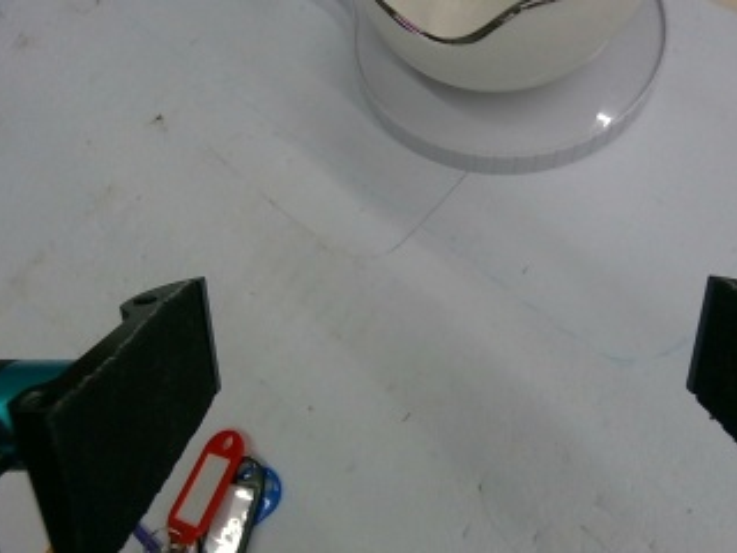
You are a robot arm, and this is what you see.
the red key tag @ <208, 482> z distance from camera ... 22.0 cm
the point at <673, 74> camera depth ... 25.4 cm
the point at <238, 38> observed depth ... 31.1 cm
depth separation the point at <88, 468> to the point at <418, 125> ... 19.2 cm
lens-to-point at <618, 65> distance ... 24.5 cm
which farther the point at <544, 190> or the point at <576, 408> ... The point at <544, 190>
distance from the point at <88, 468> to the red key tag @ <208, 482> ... 17.4 cm
